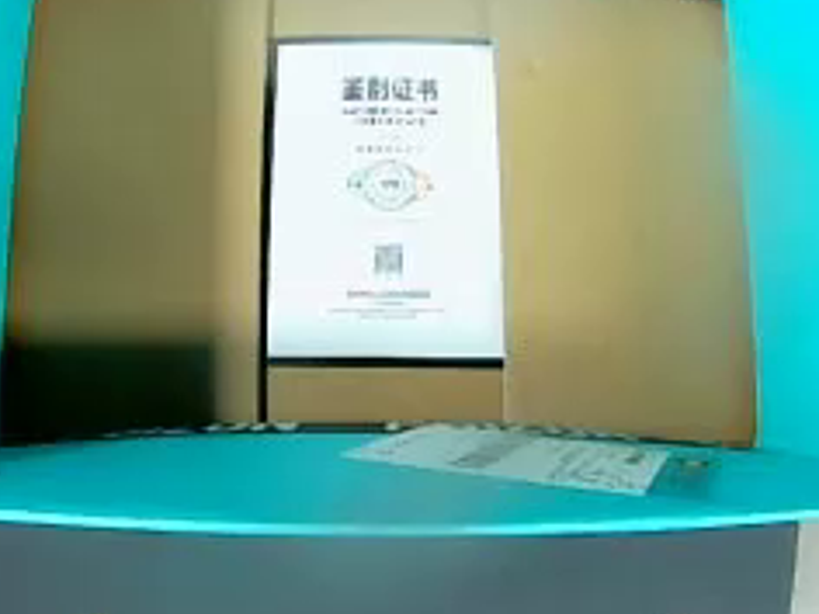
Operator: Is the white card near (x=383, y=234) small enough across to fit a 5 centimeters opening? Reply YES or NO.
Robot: NO
